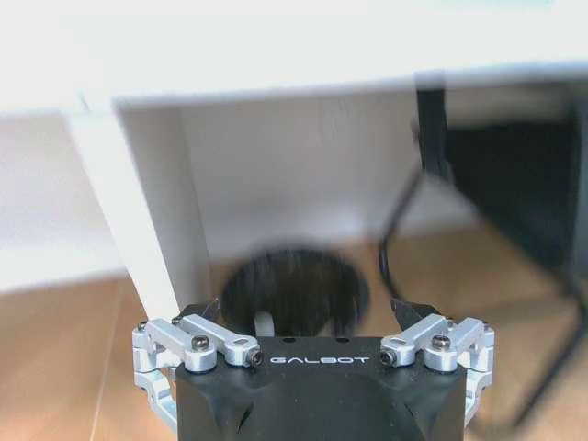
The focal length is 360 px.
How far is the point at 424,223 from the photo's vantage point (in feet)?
3.529

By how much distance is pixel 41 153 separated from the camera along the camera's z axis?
0.759 m

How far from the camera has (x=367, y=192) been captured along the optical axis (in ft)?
3.200

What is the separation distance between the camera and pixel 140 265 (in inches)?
14.96

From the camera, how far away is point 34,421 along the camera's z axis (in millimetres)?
700

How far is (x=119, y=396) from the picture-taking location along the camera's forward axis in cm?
72.9

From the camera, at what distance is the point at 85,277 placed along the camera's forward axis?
0.974 meters

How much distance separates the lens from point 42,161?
0.768 m
